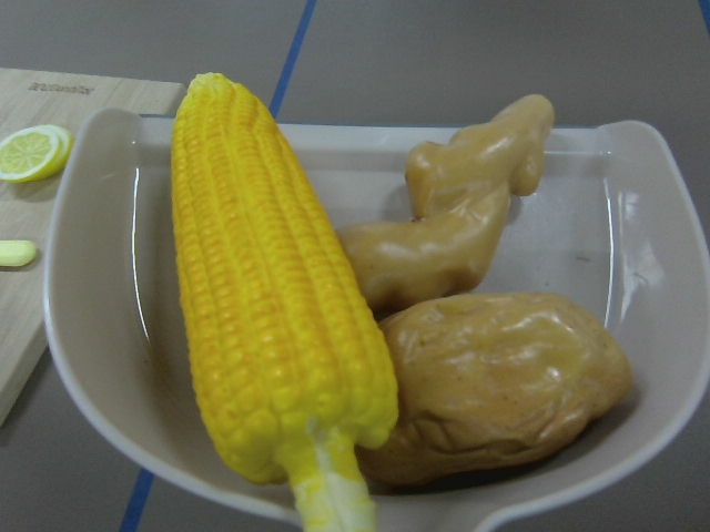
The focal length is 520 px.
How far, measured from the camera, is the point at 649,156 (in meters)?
0.228

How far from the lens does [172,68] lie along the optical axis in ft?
1.698

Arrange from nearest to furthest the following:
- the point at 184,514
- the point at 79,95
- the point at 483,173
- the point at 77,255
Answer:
the point at 77,255 → the point at 483,173 → the point at 184,514 → the point at 79,95

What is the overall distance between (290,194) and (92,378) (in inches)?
3.34

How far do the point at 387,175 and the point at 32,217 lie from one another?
0.314 metres

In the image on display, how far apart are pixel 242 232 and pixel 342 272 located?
0.033 meters

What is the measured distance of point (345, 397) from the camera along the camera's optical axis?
13.1 cm

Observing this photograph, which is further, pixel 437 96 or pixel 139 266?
pixel 437 96

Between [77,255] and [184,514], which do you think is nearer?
[77,255]

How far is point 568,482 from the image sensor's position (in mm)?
139

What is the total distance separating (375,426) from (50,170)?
403 millimetres

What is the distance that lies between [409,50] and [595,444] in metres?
0.432

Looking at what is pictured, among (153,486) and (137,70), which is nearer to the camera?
(153,486)

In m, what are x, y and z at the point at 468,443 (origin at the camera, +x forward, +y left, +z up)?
(0.151, -0.033, -0.051)

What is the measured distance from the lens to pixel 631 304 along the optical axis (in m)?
0.215

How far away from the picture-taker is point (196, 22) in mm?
554

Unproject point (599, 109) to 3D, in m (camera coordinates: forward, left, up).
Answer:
(0.434, -0.205, 0.135)

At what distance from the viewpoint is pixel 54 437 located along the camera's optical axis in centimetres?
32.7

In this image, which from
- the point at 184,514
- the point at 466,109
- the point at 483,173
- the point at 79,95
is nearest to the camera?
the point at 483,173

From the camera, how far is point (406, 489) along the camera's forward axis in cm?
16.7

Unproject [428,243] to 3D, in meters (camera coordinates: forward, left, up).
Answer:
(0.199, -0.028, 0.010)

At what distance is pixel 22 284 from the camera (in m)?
0.373

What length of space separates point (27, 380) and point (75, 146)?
215 millimetres
